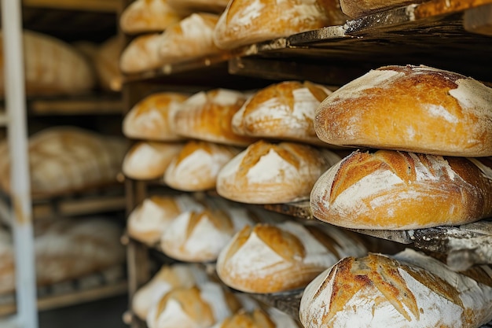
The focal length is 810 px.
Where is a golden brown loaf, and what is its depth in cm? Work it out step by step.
Location: (282, 256)
Edge pixels: (216, 268), (361, 243)
Apparent size = √((361 - 216)² + (268 - 243)²) = 147 px
True size ≈ 26.0 cm
Depth = focal length · true size / apparent size = 810 · 26.0 / 147 = 143.3 cm
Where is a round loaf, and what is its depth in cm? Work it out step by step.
Location: (273, 172)
Edge pixels: (216, 186), (340, 158)
Apparent size = √((340 - 216)² + (186 - 158)²) = 127 px
True size ≈ 22.0 cm
Depth = focal length · true size / apparent size = 810 · 22.0 / 127 = 140.3 cm
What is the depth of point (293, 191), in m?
1.379
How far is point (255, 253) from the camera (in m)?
1.419
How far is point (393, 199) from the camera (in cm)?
111.9
